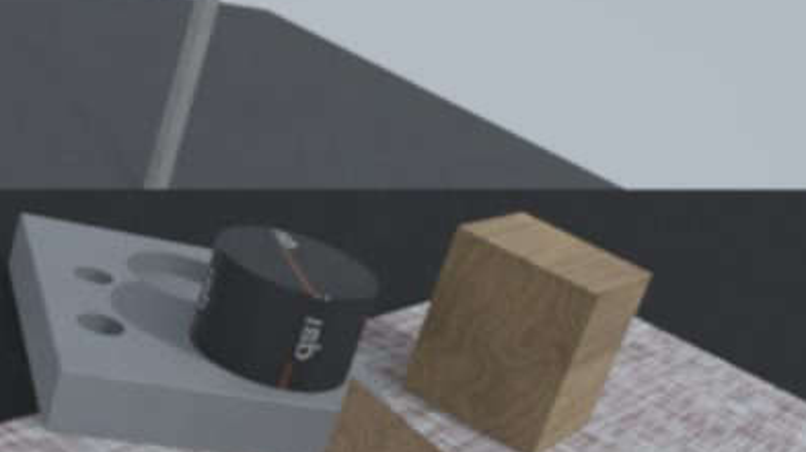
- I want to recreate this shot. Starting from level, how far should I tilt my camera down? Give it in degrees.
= 16
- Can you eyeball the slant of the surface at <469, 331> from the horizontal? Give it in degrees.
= 90
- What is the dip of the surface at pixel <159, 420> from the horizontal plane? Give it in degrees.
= 90
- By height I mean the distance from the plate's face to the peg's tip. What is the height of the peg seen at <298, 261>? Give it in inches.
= 1
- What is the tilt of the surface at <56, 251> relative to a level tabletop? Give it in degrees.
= 0
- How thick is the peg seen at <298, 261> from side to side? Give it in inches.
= 2
